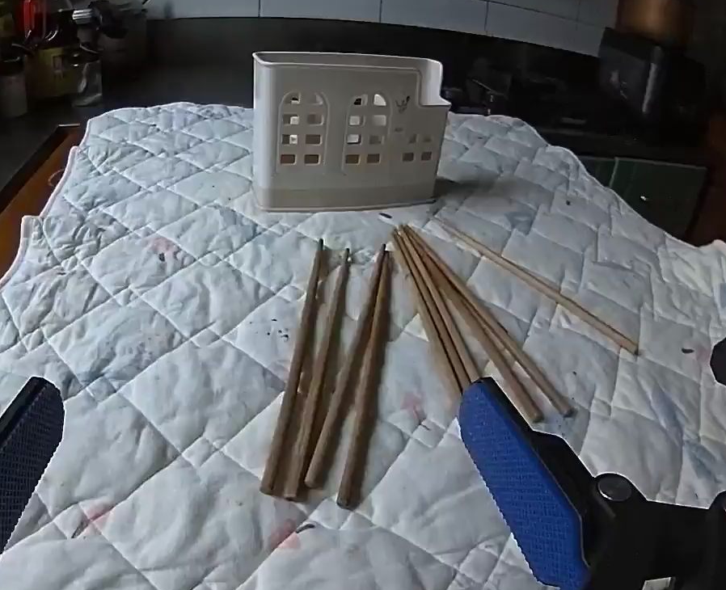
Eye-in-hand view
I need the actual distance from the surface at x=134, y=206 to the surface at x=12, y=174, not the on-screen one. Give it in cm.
around 24.8 cm
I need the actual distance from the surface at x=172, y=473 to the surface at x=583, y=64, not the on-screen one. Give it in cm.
around 164.5 cm
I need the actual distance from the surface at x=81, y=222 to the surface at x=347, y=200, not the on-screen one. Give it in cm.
around 25.2 cm
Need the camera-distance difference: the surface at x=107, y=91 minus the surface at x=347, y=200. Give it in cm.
around 37.2 cm
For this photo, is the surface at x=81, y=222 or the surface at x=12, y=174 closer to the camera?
the surface at x=81, y=222
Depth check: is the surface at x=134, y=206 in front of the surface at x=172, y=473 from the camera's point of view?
no
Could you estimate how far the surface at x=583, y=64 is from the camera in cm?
around 139.0 cm
